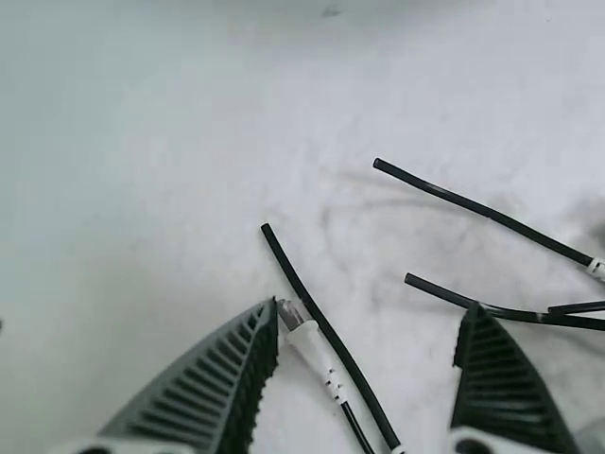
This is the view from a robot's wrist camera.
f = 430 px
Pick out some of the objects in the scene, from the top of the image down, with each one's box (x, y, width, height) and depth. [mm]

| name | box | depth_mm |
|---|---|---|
| black cable | [405, 273, 200, 58] | 200 |
| black cable | [548, 301, 57, 14] | 203 |
| white cable connector | [285, 320, 62, 85] | 191 |
| black cable | [340, 402, 34, 52] | 187 |

